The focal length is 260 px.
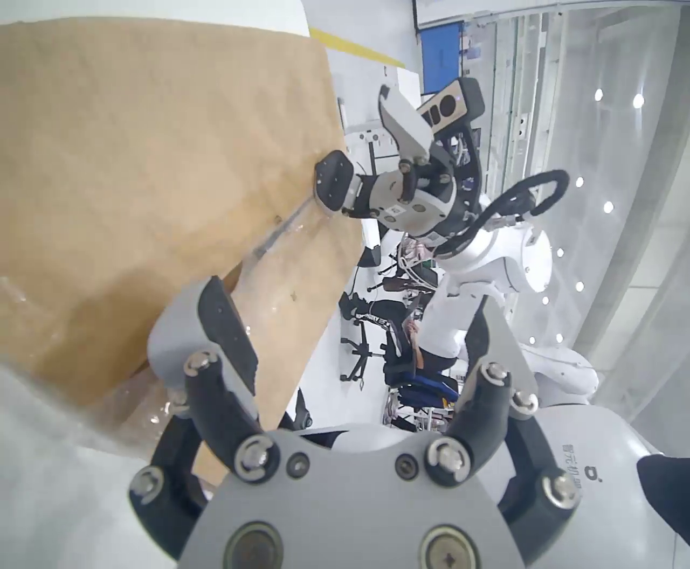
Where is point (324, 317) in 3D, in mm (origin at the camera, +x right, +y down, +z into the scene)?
(-28, 34, 270)

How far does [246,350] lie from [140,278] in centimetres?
5.3

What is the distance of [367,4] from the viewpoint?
2602 mm

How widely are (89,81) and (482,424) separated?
0.167m

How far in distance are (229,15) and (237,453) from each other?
492 millimetres

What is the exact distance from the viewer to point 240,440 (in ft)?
0.210

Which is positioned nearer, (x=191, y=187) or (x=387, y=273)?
(x=191, y=187)

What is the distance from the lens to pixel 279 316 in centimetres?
19.7

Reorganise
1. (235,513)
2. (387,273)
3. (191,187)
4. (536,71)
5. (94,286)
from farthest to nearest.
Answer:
(536,71) > (387,273) > (191,187) > (94,286) > (235,513)

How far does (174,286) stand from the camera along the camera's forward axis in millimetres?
117

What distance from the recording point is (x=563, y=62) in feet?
14.125

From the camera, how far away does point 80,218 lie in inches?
3.25

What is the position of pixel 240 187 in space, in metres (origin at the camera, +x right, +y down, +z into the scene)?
(-0.066, -0.057, 0.150)

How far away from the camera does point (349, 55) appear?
2276 mm

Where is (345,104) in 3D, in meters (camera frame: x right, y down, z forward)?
(-0.059, -1.605, 2.251)

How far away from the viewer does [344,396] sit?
2.507 meters

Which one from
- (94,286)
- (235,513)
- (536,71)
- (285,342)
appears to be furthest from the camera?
(536,71)

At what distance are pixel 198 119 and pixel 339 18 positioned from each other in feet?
9.596

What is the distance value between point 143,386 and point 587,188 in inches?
271.29

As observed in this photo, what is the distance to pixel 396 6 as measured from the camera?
352.0 centimetres

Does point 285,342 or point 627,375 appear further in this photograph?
point 627,375

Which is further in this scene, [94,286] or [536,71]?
[536,71]

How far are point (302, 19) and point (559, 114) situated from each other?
6.681m
